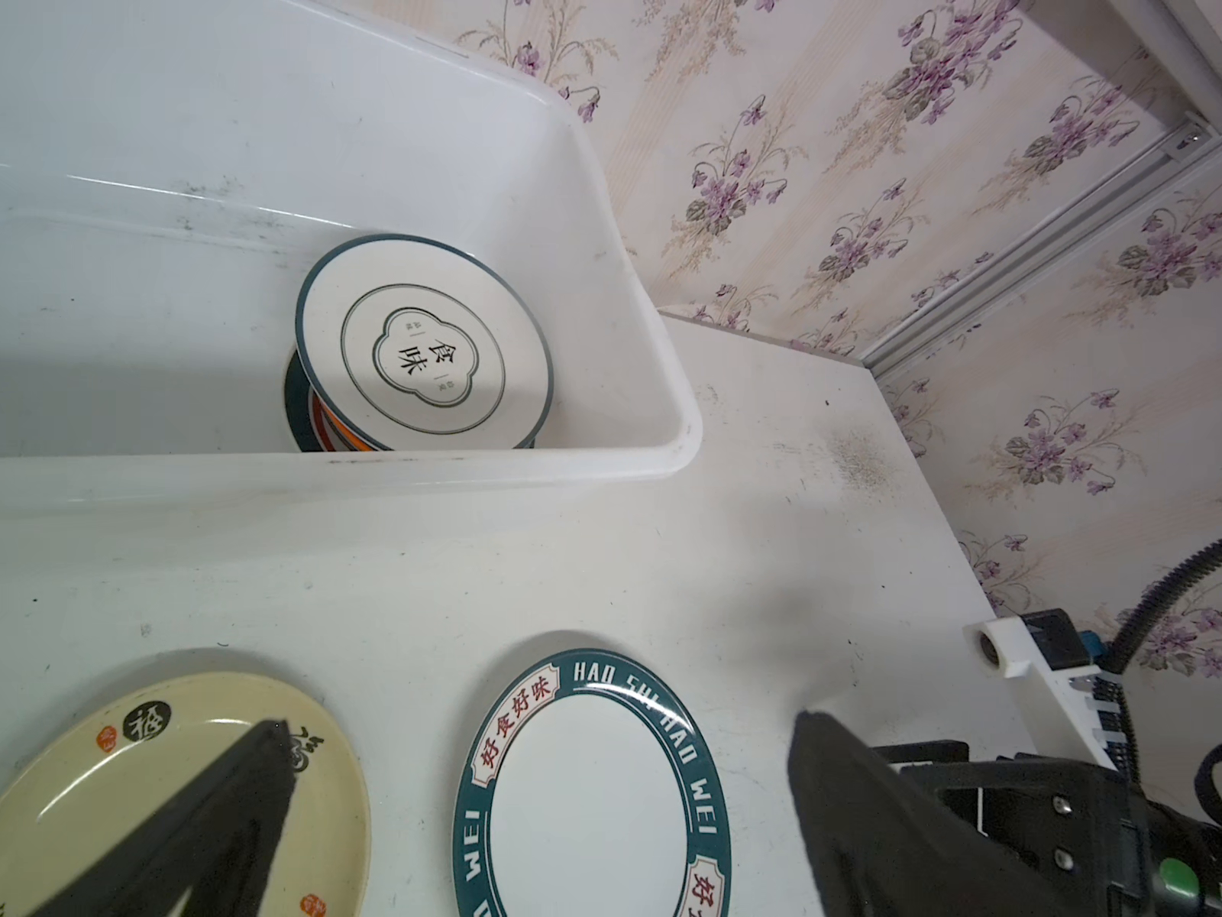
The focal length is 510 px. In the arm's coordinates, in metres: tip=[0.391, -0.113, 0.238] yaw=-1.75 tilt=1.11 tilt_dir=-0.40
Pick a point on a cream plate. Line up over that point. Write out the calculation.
Cream plate: at (202, 727)
Going straight down, the gripper lands at: (371, 792)
Error right in the picture ≈ -0.081 m
Error up in the picture ≈ 0.023 m
Picture right, in the arm's axes = (cos(yaw), sin(yaw)) = (cos(-1.75), sin(-1.75)) = (-0.178, -0.984)
Picture up, in the arm's axes = (-sin(yaw), cos(yaw)) = (0.984, -0.178)
Move = error right * picture right + error up * picture up = -0.081 * (-0.178, -0.984) + 0.023 * (0.984, -0.178) = (0.037, 0.076) m
New position = tip + move = (0.391, -0.113) + (0.037, 0.076) = (0.428, -0.037) m
Length of the move = sqrt(0.037^2 + 0.076^2) = 0.085 m
Lined up to begin with (within 0.02 m)? 0.085 >= 0.02, so no
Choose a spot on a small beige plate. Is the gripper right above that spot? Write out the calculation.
Small beige plate: at (125, 759)
Going straight down, the gripper lands at: (371, 792)
Error right in the picture ≈ -0.108 m
Error up in the picture ≈ 0.010 m
Picture right, in the arm's axes = (cos(yaw), sin(yaw)) = (cos(-1.75), sin(-1.75)) = (-0.178, -0.984)
Picture up, in the arm's axes = (-sin(yaw), cos(yaw)) = (0.984, -0.178)
Move = error right * picture right + error up * picture up = -0.108 * (-0.178, -0.984) + 0.010 * (0.984, -0.178) = (0.029, 0.104) m
New position = tip + move = (0.391, -0.113) + (0.029, 0.104) = (0.420, -0.009) m
Length of the move = sqrt(0.029^2 + 0.104^2) = 0.108 m
Lined up (within 0.02 m)? 0.108 >= 0.02, so no
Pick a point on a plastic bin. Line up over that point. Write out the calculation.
Plastic bin: at (100, 170)
Going straight down, the gripper lands at: (371, 792)
Error right in the picture ≈ -0.240 m
Error up in the picture ≈ 0.324 m
Picture right, in the arm's axes = (cos(yaw), sin(yaw)) = (cos(-1.75), sin(-1.75)) = (-0.178, -0.984)
Picture up, in the arm's axes = (-sin(yaw), cos(yaw)) = (0.984, -0.178)
Move = error right * picture right + error up * picture up = -0.240 * (-0.178, -0.984) + 0.324 * (0.984, -0.178) = (0.362, 0.178) m
New position = tip + move = (0.391, -0.113) + (0.362, 0.178) = (0.753, 0.065) m
Length of the move = sqrt(0.362^2 + 0.178^2) = 0.403 m
Lined up to begin with (within 0.02 m)? 0.403 >= 0.02, so no
